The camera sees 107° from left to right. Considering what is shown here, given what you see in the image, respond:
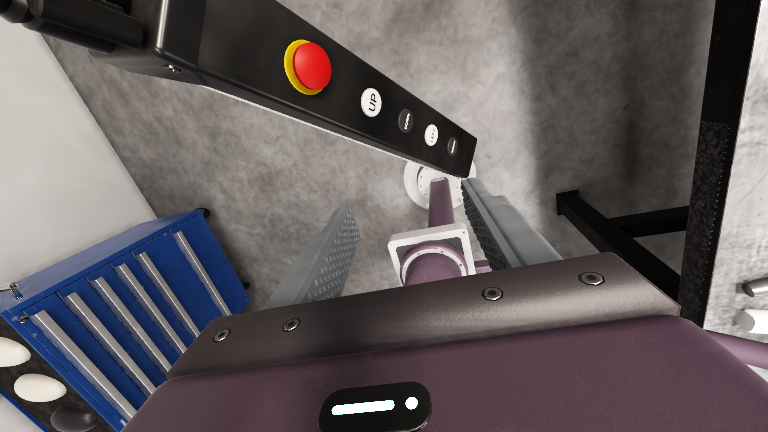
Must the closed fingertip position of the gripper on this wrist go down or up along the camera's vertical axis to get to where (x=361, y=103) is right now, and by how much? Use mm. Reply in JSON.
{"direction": "up", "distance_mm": 101}

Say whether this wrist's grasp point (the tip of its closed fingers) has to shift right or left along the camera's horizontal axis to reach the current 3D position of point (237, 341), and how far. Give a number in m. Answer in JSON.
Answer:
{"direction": "left", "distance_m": 0.053}

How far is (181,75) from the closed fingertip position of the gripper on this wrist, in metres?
0.172

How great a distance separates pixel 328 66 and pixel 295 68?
0.027m

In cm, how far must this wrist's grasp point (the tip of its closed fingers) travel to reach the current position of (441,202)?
91.0

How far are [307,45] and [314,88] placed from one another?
0.094 feet

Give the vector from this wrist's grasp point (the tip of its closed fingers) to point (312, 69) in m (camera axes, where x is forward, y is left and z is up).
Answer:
(0.026, 0.068, 0.104)

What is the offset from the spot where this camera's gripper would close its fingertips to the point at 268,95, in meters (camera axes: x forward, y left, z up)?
(0.021, 0.099, 0.083)

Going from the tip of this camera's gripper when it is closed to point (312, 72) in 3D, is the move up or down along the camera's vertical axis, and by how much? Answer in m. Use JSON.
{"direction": "up", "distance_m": 0.102}

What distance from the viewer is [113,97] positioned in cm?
158.5

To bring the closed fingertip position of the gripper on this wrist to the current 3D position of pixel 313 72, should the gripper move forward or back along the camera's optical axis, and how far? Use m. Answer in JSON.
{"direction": "forward", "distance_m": 0.027}

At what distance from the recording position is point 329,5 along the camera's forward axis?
1.239 metres

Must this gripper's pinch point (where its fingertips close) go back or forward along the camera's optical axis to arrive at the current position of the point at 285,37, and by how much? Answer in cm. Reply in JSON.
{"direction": "forward", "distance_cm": 2.0}

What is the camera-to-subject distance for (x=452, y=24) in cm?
119.7

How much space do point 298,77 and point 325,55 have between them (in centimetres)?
2.9

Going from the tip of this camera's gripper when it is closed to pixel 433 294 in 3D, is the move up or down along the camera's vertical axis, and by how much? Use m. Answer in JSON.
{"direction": "down", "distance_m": 0.023}

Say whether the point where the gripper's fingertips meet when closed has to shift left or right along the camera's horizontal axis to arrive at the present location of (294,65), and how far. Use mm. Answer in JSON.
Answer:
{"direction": "left", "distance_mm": 80}

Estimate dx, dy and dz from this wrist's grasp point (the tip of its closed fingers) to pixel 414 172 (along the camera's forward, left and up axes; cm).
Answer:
(125.5, -13.9, 21.6)

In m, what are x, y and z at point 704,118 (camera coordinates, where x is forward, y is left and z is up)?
(0.538, -0.605, 0.184)

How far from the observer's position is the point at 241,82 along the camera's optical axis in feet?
0.625
